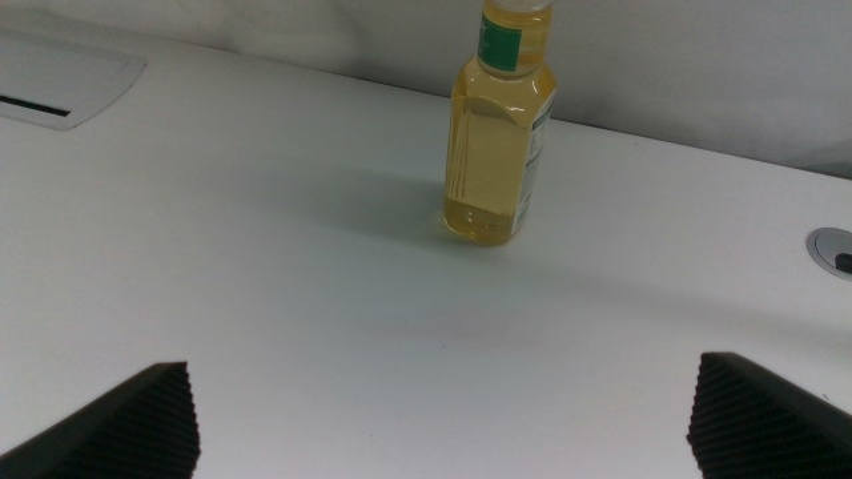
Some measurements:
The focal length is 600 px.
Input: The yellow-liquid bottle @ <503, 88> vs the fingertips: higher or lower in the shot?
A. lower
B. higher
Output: B. higher
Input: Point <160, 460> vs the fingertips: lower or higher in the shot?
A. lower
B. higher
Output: A. lower
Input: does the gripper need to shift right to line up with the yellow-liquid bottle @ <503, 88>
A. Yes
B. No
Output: A. Yes
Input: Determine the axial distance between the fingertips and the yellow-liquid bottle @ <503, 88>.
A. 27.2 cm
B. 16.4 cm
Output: A. 27.2 cm
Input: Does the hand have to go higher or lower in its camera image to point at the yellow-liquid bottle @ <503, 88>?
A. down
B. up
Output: B. up
